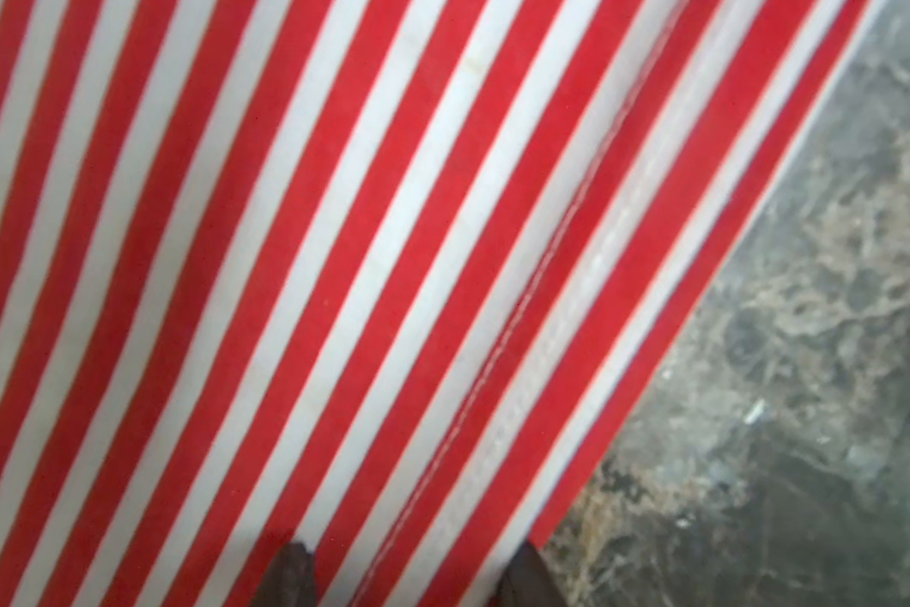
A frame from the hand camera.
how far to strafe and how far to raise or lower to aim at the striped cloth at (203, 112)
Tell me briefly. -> Go 2.8 cm to the left and 6.6 cm up.
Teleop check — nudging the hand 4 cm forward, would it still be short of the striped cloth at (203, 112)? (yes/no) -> No.
